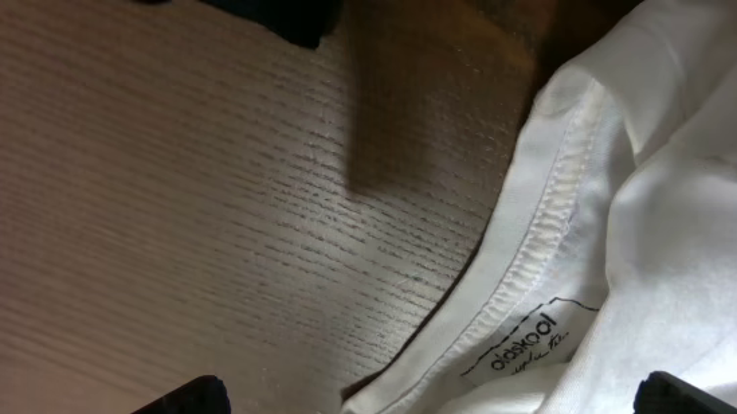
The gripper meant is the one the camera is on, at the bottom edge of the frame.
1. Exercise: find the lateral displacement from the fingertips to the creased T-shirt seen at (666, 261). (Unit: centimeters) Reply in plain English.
In the left-right direction, the creased T-shirt seen at (666, 261) is displaced from the claw by 6.1 cm to the right.
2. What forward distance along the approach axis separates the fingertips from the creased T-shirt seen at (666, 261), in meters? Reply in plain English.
In the pointing direction, the distance still to close between the jaws and the creased T-shirt seen at (666, 261) is 0.027 m.
